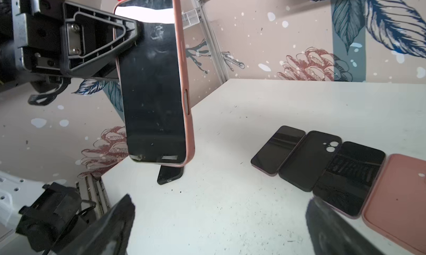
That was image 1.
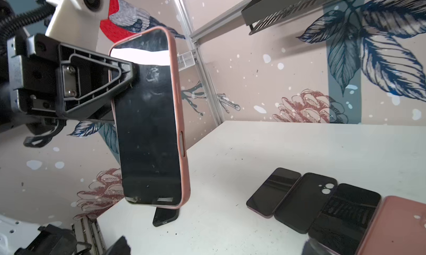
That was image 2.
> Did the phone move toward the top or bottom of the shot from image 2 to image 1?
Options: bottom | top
top
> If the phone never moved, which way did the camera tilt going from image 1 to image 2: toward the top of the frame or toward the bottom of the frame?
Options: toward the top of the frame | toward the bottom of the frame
toward the top of the frame
